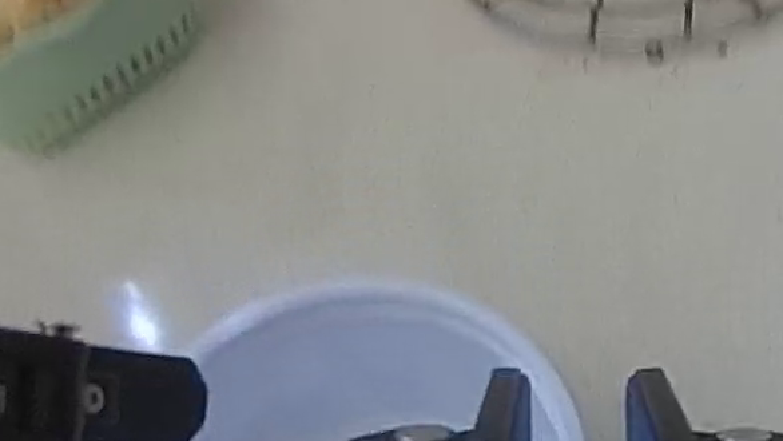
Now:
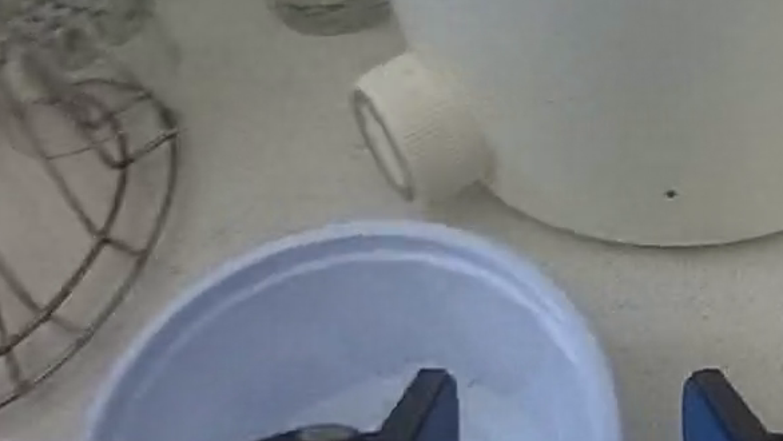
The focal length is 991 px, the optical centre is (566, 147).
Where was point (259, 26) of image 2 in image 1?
out of view
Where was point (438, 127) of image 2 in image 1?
out of view
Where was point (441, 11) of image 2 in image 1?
out of view
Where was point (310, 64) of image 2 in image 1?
out of view
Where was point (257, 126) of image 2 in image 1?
out of view
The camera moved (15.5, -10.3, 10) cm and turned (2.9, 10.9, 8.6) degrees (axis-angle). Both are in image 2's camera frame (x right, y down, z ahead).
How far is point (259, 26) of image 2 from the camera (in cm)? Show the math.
In image 1: out of view, so can't triangulate
Estimated depth ≈ 36.9 cm
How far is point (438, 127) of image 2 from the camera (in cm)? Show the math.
In image 1: out of view, so can't triangulate
Estimated depth ≈ 24.9 cm
